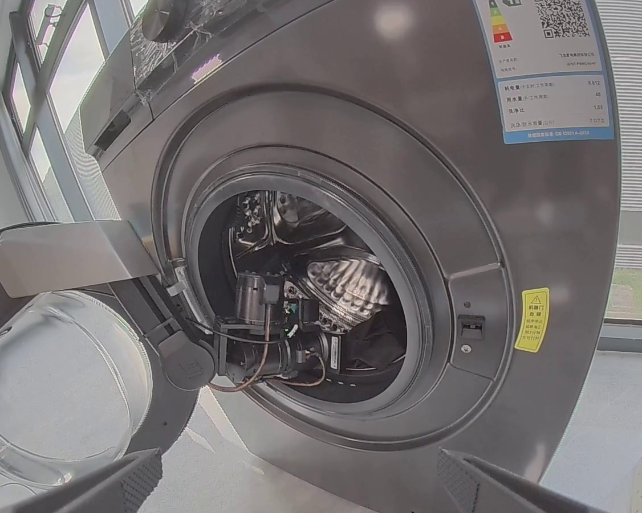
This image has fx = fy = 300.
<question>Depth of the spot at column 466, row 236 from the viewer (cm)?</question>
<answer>That's 19.9 cm.</answer>
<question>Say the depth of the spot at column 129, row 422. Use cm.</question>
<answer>35.4 cm.</answer>
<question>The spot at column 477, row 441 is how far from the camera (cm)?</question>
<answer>It's about 25.6 cm away.</answer>
